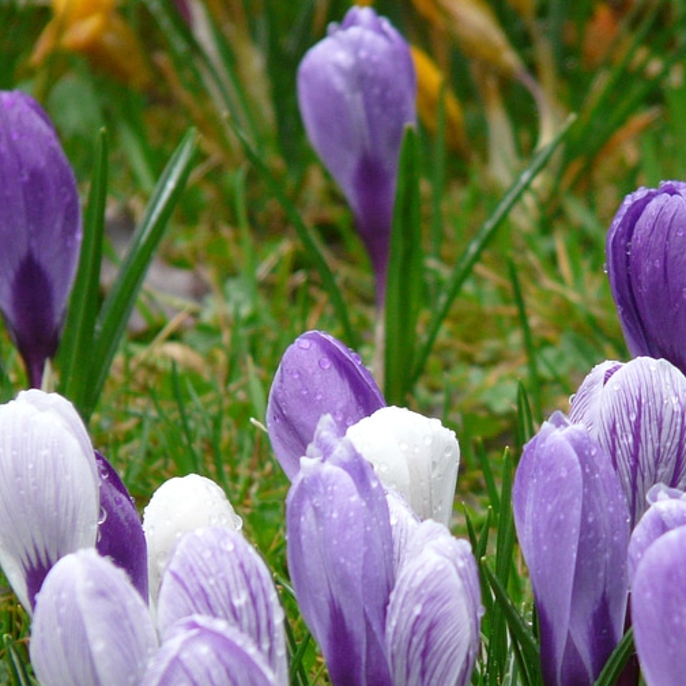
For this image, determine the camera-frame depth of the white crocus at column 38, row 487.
Approx. 12.9 in
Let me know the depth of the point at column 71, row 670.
Approx. 11.7 in
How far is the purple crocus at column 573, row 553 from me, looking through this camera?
Approx. 12.5 in
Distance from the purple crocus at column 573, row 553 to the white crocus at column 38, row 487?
Approx. 3.2 in
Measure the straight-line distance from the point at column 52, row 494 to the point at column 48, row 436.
Approx. 0.4 in
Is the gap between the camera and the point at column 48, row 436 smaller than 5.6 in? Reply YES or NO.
NO
